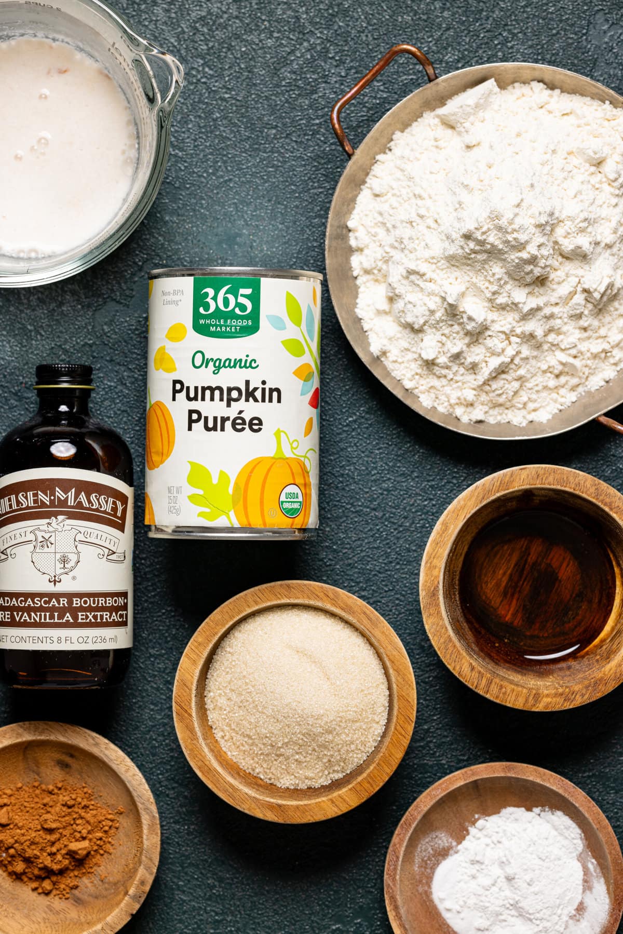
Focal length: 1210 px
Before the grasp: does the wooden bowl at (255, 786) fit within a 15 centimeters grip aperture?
yes
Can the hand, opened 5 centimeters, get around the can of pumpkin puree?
no
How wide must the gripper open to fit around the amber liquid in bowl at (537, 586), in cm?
7.0 centimeters
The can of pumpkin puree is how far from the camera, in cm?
50.3 centimeters
